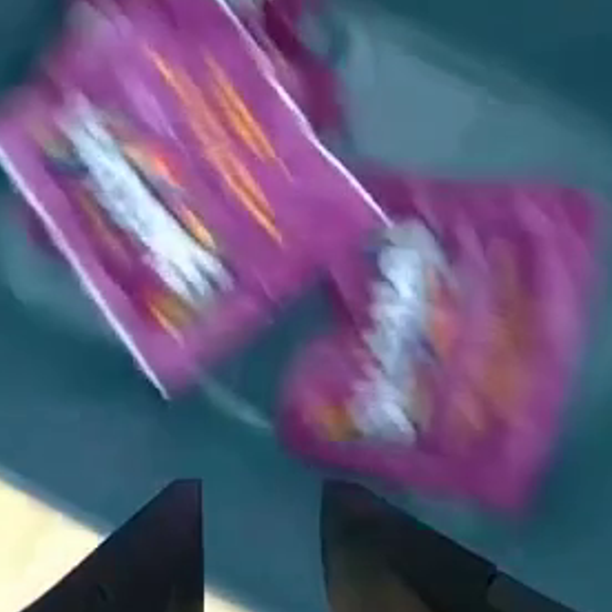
### Say someone nudges the purple packet at pixel (429,389) straight toward the middle of the picture. Would it slide left or right?
Left.

### If I push the purple packet at pixel (429,389) from its left side, will it move away from the centre or toward the centre of the photo?
Away from the centre.

